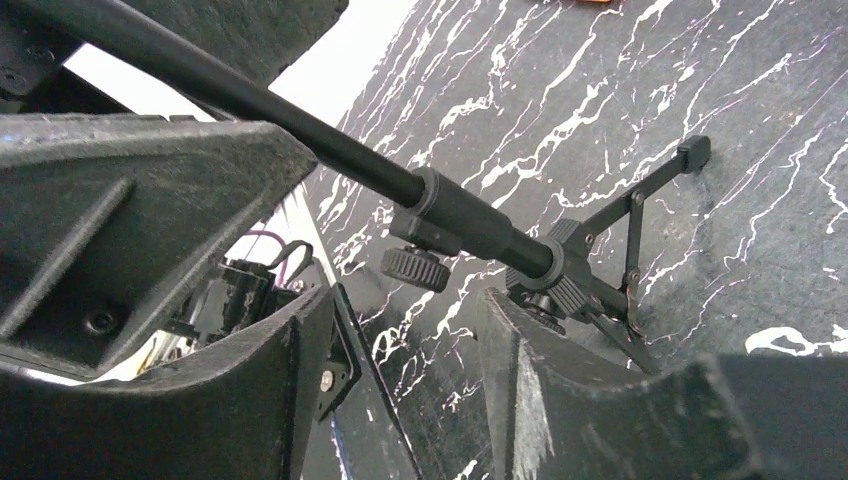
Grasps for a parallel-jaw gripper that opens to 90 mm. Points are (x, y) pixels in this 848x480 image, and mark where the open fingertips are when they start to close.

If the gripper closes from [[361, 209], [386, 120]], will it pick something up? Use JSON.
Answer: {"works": true}

